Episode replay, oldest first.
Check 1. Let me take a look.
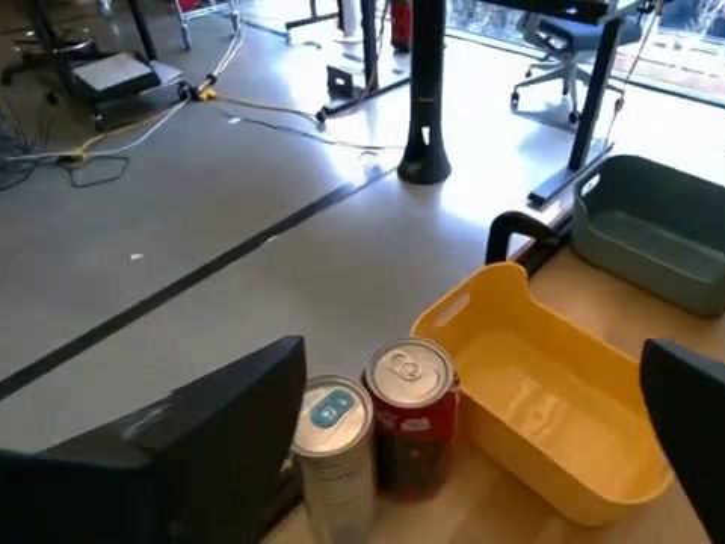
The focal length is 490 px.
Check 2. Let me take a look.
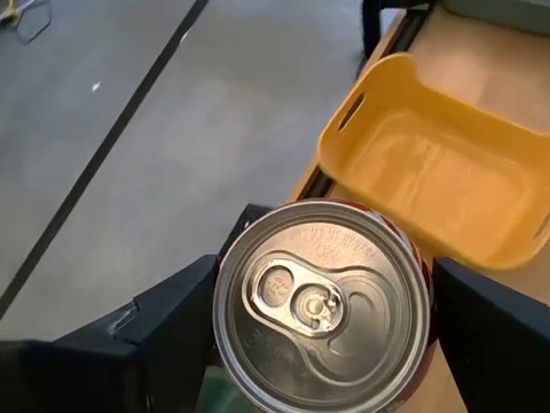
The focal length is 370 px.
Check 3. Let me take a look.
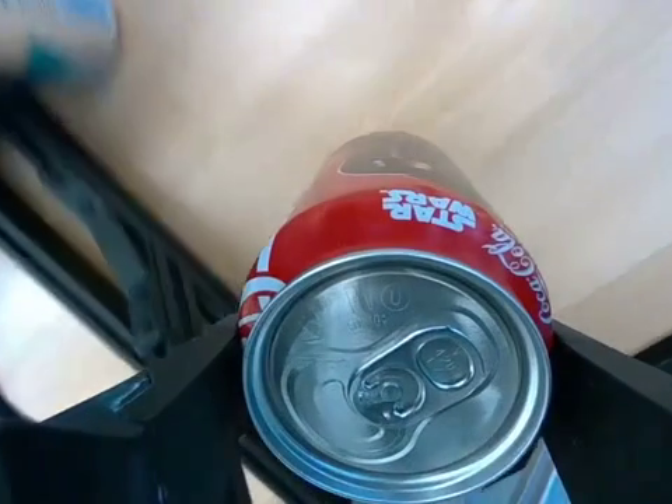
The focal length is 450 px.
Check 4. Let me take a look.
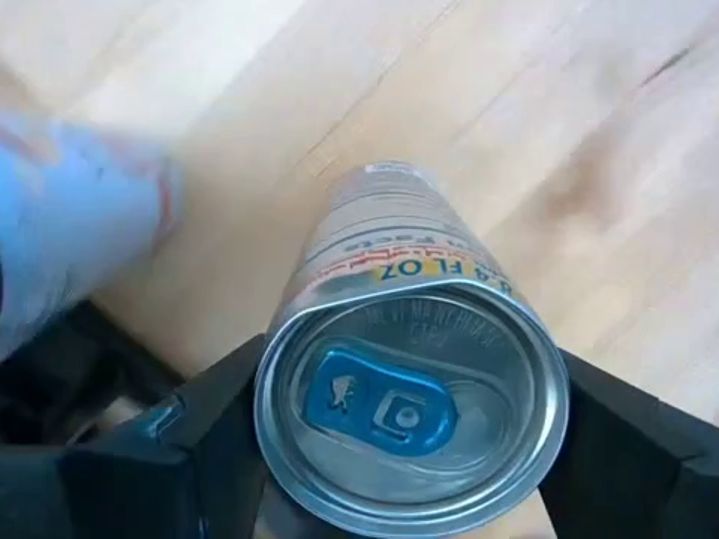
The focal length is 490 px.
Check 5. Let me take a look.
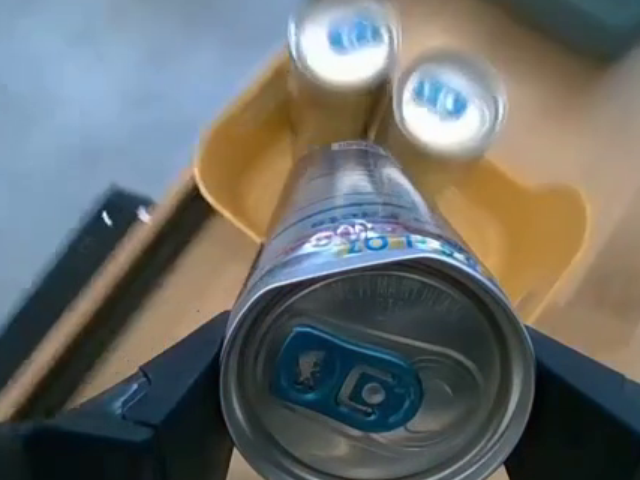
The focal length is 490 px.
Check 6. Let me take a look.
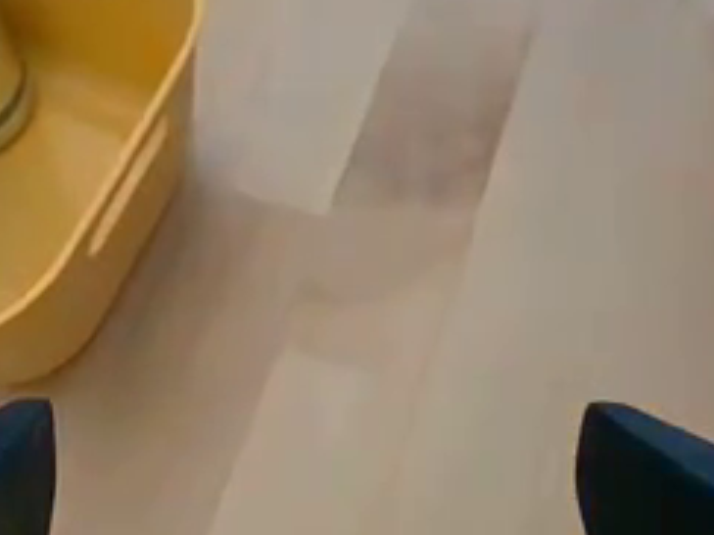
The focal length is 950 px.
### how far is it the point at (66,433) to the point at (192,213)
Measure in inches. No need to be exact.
3 inches

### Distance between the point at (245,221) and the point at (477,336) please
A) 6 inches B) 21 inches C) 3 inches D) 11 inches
C

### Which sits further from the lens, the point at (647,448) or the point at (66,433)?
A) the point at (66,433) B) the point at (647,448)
A

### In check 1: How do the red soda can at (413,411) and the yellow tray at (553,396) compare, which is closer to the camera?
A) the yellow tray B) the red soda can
B

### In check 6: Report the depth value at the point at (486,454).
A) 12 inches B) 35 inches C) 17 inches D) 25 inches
A

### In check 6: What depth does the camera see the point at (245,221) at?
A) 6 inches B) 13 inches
B

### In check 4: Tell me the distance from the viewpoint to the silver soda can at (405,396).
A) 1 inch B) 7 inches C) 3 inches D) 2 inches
C

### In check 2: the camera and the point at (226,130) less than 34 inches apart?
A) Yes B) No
B

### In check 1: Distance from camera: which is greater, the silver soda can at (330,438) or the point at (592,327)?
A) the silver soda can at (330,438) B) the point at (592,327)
B

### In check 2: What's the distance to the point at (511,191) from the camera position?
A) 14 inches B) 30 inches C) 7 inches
A

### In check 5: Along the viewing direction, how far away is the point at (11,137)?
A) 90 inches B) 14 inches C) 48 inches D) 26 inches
C

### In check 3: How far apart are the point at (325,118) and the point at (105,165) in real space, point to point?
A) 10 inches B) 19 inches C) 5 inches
C

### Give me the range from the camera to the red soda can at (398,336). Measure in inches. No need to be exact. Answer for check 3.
3 inches

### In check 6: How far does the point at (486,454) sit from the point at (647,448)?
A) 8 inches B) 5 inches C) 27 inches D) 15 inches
A

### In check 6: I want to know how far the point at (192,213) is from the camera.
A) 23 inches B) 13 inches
B

